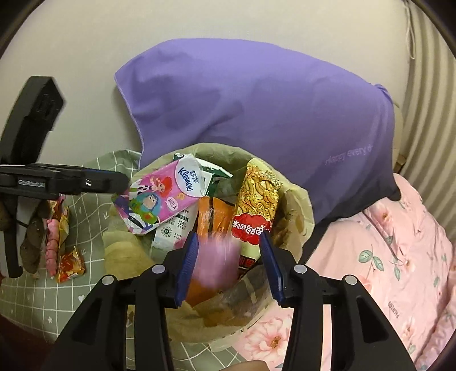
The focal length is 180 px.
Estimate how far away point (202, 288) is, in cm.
13.0
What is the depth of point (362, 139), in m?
0.434
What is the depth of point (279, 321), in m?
0.282
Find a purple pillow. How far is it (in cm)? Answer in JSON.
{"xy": [312, 119], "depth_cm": 32.9}
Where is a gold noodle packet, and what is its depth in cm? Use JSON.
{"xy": [257, 202], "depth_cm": 15.3}
